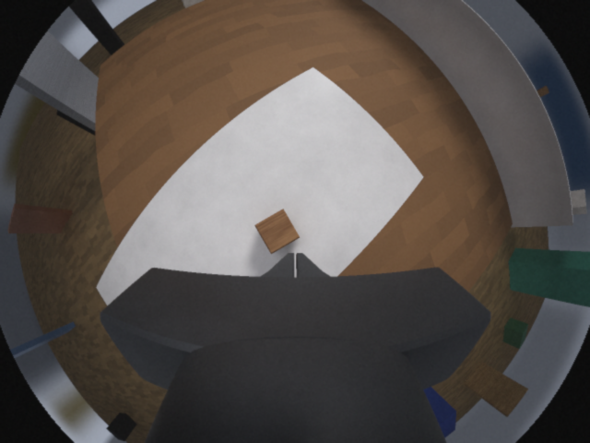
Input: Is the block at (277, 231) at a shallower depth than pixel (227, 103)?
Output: yes
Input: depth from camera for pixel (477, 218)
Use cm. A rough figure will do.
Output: 26 centimetres
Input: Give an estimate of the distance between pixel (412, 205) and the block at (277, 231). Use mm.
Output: 197 millimetres
